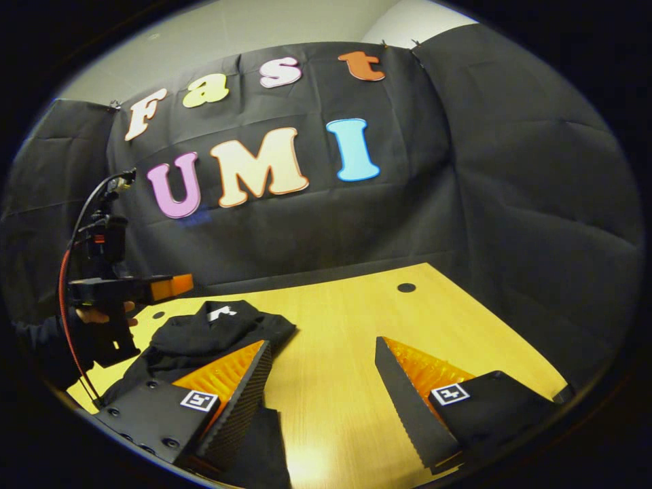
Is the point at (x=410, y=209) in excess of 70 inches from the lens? No.
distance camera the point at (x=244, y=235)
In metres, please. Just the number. 0.873
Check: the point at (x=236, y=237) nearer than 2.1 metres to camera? Yes.
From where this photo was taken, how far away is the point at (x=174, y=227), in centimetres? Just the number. 84.4
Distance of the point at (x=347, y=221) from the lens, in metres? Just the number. 0.883
